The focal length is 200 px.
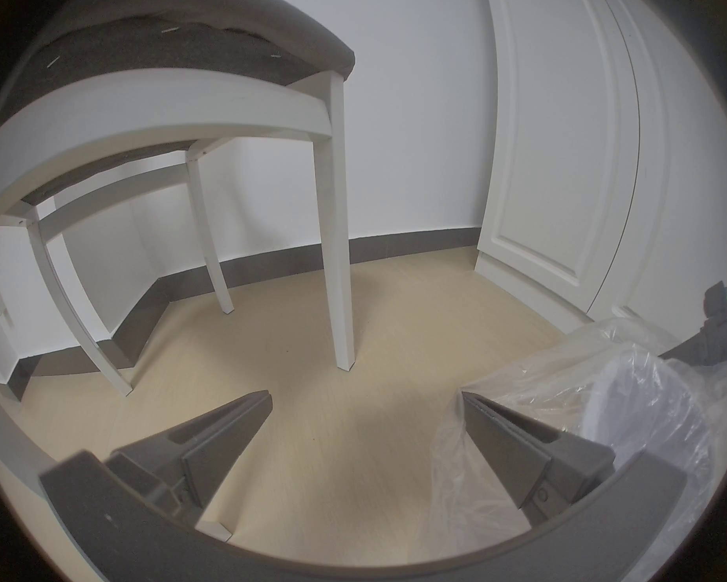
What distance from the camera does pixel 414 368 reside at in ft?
1.170

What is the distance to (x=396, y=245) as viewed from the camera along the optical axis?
0.759m

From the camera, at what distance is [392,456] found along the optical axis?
0.228m

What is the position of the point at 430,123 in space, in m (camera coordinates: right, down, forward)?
(0.229, -0.574, 0.557)

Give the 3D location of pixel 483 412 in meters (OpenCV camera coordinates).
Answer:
(0.049, 0.049, 0.066)

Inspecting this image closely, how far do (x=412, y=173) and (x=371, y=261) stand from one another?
0.349 meters

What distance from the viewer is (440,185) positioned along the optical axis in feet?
2.281

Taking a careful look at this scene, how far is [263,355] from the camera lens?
37.7cm

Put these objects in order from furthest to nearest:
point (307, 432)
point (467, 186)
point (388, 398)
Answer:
point (467, 186)
point (388, 398)
point (307, 432)

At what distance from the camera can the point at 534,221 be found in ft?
1.401

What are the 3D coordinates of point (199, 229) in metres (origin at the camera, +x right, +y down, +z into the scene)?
(-0.365, -0.139, 0.365)

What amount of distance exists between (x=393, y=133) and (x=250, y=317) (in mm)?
687

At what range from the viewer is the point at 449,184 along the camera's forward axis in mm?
708

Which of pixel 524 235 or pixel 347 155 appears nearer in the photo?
pixel 524 235

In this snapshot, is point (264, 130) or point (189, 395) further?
point (189, 395)

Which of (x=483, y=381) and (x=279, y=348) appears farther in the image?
(x=279, y=348)

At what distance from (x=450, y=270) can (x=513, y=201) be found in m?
0.312

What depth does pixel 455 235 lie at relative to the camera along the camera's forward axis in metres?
0.845

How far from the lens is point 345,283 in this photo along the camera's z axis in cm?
27.1

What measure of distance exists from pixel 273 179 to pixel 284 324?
39.9 centimetres

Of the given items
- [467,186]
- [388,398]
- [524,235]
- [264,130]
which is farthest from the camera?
[467,186]

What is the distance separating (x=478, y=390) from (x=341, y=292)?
29.3 cm

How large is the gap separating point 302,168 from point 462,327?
0.601 metres
